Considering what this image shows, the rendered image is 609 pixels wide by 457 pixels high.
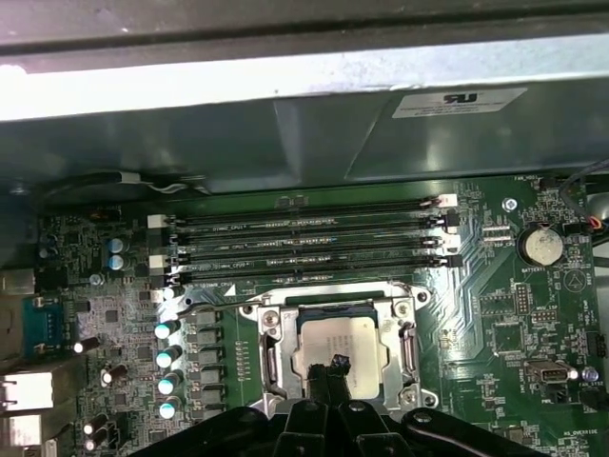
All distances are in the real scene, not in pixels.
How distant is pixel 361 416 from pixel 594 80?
95 mm

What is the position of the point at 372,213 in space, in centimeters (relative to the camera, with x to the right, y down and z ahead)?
(3.8, -1.1, 20.8)

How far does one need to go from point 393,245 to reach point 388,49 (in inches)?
6.19

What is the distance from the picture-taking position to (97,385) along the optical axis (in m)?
0.208

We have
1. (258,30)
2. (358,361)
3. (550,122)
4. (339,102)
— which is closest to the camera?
(258,30)

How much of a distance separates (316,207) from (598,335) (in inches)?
6.62

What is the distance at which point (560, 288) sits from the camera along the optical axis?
208 mm

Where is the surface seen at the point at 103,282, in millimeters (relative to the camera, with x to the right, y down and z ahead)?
(-112, 27, 209)

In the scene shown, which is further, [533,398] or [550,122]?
[533,398]

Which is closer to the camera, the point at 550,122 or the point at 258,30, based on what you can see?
the point at 258,30

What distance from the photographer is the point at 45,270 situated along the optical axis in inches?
7.62

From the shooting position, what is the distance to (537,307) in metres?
0.208

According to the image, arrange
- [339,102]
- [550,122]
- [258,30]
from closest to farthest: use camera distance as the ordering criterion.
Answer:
[258,30]
[339,102]
[550,122]

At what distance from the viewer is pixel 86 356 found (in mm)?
208

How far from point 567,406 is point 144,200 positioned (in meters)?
0.261

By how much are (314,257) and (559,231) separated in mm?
137

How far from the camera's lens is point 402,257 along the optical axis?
0.679ft

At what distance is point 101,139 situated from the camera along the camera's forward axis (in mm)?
118

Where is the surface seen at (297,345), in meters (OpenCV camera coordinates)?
(-0.003, 0.059, 0.200)

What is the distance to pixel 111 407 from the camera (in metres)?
0.208

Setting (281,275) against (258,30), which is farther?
(281,275)

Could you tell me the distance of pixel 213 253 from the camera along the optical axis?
0.208m

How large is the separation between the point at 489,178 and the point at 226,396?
0.190 metres
